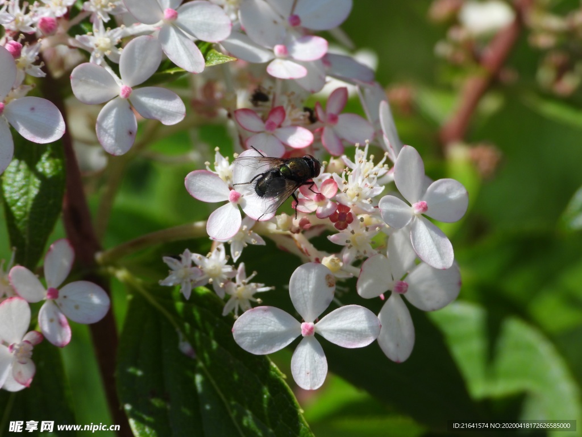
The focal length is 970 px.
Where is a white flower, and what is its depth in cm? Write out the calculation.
Position in the image: (310, 307)
Edges: (235, 337), (374, 314)
Span in the image = sqrt((374 - 235)**2 + (337 - 314)**2) = 141 px
Real span ~ 1.9 cm
Distance from the camera = focal length * real span / span in the image = 970 * 1.9 / 141 = 13.1 cm
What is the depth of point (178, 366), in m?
0.142
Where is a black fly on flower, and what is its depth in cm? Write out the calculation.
Position in the image: (274, 176)
Edges: (235, 176), (317, 175)
Span in the image = sqrt((317 - 235)**2 + (176 - 175)**2) = 82 px
Real span ~ 1.2 cm
Distance from the camera = focal length * real span / span in the image = 970 * 1.2 / 82 = 14.2 cm
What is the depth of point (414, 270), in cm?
14.0
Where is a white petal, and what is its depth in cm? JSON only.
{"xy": [265, 330], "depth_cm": 13.1}
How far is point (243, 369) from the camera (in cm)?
13.8
